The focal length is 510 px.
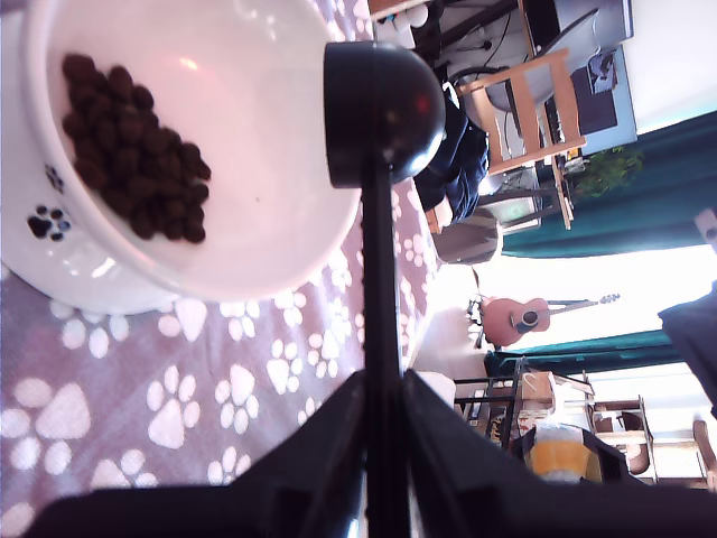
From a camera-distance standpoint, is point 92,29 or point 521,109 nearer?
point 92,29

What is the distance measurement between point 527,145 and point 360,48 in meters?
1.578

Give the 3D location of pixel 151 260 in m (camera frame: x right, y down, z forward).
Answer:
(-0.065, -0.004, 0.155)

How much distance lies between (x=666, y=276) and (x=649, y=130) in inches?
30.29

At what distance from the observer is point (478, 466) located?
0.082 metres

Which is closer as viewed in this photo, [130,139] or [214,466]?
[130,139]

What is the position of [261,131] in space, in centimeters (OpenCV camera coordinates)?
(-4.3, -5.8, 20.7)

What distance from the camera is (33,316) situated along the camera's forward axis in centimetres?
17.4

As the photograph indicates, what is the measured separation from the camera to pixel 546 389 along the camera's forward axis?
202.9 cm

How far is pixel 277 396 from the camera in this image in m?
0.282

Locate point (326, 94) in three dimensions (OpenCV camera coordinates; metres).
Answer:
(-0.011, -0.051, 0.144)

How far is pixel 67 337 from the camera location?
0.184 metres

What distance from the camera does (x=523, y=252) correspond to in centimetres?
267.5

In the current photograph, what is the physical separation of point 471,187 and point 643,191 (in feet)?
4.358

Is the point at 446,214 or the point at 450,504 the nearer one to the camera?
the point at 450,504

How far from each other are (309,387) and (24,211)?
0.189 meters

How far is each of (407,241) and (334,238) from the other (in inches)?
11.09

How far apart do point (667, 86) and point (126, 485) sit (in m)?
2.510

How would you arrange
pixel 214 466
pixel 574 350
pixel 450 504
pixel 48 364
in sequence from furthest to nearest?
pixel 574 350, pixel 214 466, pixel 48 364, pixel 450 504

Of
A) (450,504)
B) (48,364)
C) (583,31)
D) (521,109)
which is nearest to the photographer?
(450,504)

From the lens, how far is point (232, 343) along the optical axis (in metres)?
0.259

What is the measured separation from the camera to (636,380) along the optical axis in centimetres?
280.0

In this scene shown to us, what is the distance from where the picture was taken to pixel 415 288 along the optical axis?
0.483 meters
